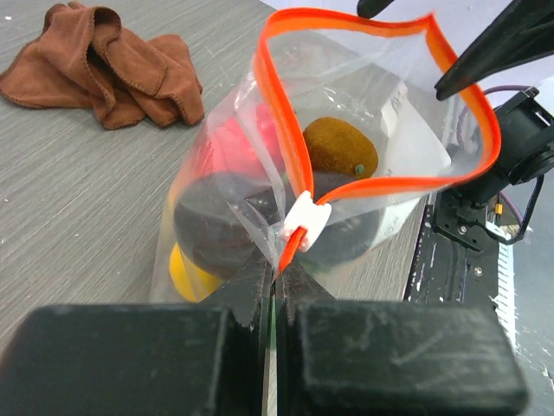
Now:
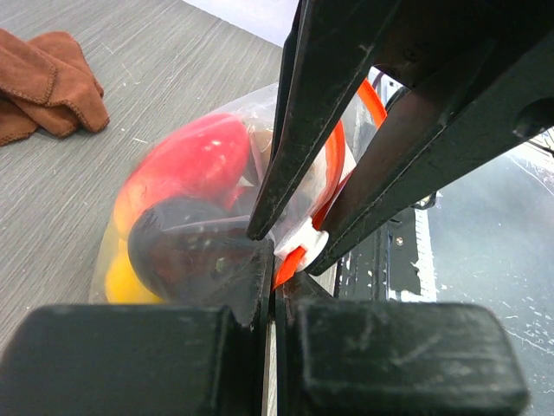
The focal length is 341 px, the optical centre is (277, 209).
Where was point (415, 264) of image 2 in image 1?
[493, 299]
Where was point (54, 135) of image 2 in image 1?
[157, 124]
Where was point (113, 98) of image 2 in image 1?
[210, 96]
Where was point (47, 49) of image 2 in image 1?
[161, 49]
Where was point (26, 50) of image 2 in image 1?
[145, 49]
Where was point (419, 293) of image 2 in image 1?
hidden
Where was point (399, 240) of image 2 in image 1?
[478, 270]
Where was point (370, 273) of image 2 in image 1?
[441, 299]
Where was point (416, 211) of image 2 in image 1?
[501, 243]
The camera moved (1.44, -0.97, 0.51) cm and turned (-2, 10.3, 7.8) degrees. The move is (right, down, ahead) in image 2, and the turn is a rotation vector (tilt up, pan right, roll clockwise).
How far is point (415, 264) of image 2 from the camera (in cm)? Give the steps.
In image 1: (493, 299)
Lens distortion: small
Without the rotation = (493, 299) rotated by (2, -10.3, -7.8) degrees = (422, 256)
Parallax in y = 256 − 264 = -8 px, too small to triangulate
Depth ≈ 43.0 cm
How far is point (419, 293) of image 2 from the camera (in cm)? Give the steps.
In image 1: hidden, so can't triangulate
Depth ≈ 40.4 cm
